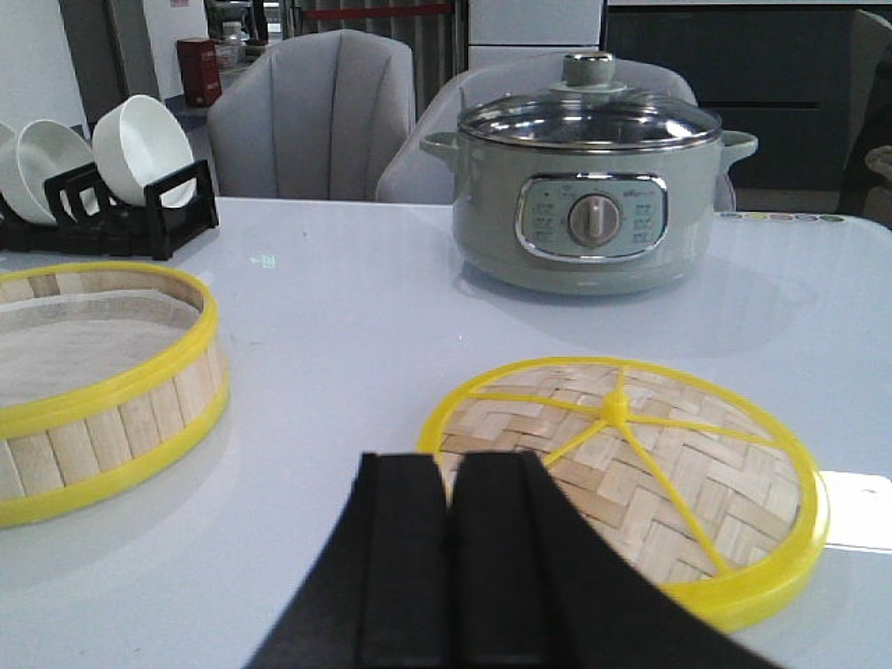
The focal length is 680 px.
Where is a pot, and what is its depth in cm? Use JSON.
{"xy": [591, 193], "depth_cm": 54.3}
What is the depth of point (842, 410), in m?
0.458
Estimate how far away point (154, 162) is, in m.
0.759
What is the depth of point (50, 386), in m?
0.437
